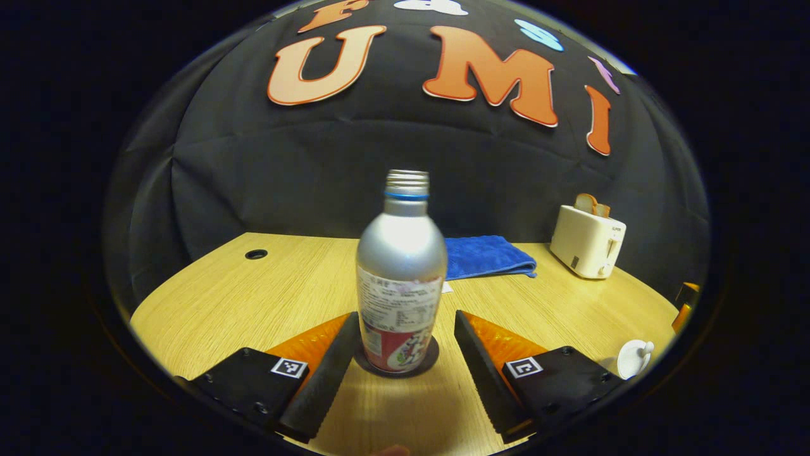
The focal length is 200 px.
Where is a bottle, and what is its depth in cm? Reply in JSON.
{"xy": [400, 247], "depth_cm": 10.1}
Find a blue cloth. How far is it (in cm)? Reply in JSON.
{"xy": [482, 255], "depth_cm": 37.7}
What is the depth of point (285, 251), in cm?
37.9
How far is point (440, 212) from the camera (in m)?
0.460
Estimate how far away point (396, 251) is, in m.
0.101
